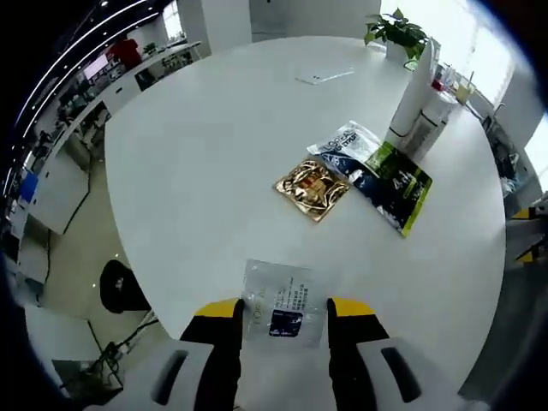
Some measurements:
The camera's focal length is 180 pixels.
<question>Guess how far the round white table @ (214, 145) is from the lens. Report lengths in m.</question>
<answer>roughly 0.216 meters</answer>
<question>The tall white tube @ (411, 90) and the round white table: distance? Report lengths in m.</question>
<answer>roughly 0.259 meters</answer>
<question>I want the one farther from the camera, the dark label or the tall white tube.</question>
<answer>the tall white tube</answer>
